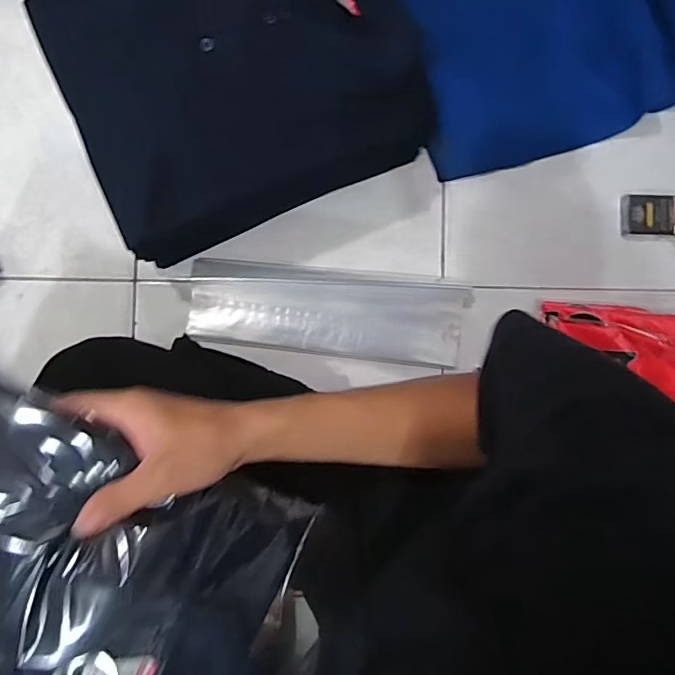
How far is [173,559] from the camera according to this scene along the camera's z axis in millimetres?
337

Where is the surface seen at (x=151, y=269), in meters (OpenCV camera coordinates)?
(-0.238, -0.086, 0.628)

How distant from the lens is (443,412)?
392mm

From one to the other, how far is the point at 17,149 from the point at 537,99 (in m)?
0.681

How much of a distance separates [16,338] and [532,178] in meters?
0.698

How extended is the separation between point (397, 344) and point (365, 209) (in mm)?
186

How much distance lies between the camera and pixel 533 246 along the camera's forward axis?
0.674 m

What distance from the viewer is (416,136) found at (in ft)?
1.986

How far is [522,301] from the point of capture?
0.658m

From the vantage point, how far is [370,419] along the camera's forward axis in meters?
0.390

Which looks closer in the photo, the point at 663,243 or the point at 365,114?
the point at 365,114

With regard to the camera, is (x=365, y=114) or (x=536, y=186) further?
(x=536, y=186)

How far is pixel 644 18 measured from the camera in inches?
24.14

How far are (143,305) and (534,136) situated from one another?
571 millimetres

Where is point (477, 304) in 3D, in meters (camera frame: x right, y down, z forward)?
(0.184, -0.044, 0.658)

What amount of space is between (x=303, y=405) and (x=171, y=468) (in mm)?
102

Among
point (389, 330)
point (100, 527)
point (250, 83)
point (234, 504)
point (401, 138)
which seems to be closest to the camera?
point (100, 527)

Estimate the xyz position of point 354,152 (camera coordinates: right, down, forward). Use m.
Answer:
(0.020, -0.225, 0.595)

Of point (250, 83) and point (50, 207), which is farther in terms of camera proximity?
point (50, 207)

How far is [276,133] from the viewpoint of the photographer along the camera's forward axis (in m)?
0.561

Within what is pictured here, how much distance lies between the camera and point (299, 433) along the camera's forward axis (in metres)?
0.370

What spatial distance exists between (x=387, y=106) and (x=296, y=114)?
10.8 cm

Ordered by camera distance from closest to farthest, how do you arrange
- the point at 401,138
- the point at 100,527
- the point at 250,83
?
1. the point at 100,527
2. the point at 250,83
3. the point at 401,138
